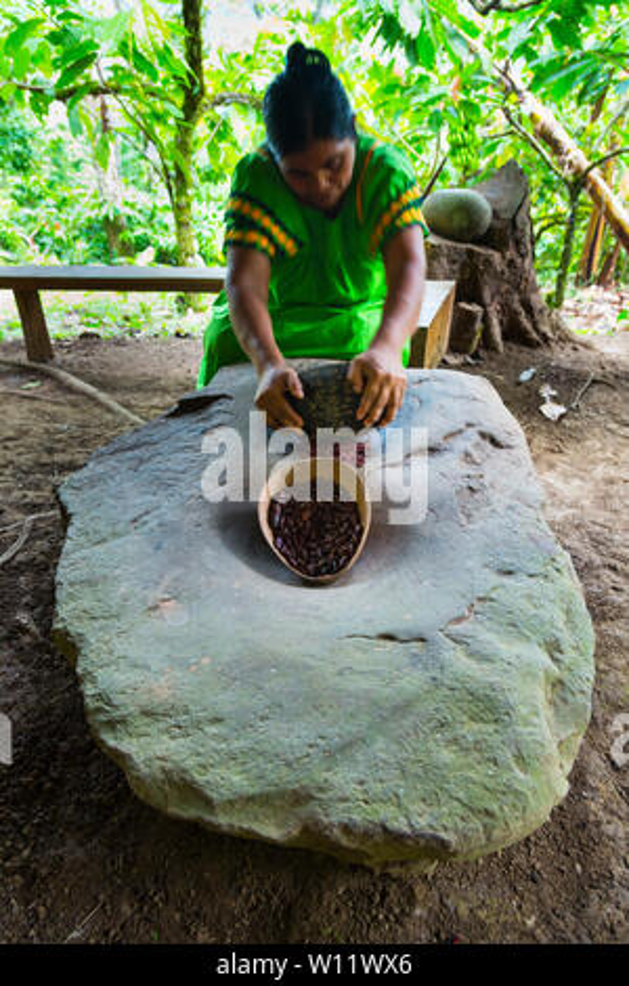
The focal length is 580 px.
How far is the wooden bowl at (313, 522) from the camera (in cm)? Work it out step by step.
Edges: (257, 522), (371, 522)
True size ≈ 27.0 cm
Size in the image = 371 - 257 = 114 px
Depth = focal length · true size / size in the image = 580 · 27.0 / 114 = 137.4 cm
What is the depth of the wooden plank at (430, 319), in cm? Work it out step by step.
Edges: (442, 280), (425, 369)
True size ≈ 39.3 cm
Size in the image = √((442 - 425)² + (369 - 280)²) = 91 px
Depth = focal length · true size / size in the image = 580 · 39.3 / 91 = 250.5 cm
